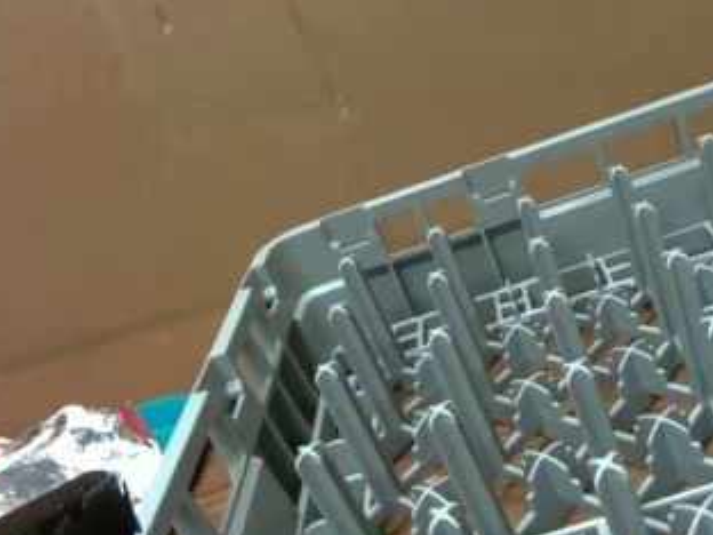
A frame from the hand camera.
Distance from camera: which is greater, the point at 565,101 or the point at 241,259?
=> the point at 241,259
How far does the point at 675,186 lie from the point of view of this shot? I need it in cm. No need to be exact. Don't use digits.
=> forty-two centimetres
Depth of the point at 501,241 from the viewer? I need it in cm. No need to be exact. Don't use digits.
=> forty-five centimetres
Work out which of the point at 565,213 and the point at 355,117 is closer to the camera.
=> the point at 565,213
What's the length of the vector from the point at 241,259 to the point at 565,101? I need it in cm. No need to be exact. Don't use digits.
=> thirty-one centimetres
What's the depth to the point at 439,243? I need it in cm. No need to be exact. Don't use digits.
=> forty-four centimetres
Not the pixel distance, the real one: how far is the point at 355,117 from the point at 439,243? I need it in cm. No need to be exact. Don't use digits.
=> twenty centimetres
